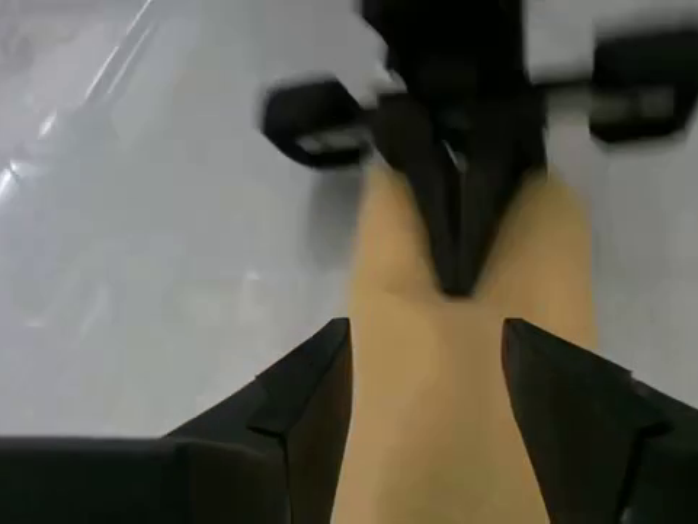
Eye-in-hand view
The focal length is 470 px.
- So how far away from us is the surface at 355,90 in this picture in meters? Format: JSON
- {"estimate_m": 0.356}
- Measure how far the surface at 109,275 and the surface at 211,502 are from each other. (in meters) Format: JSON
- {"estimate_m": 0.272}
- Tell me which of the surface at 211,502 and the surface at 98,348 is more distant from the lens. Format: JSON
- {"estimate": "surface at 98,348"}
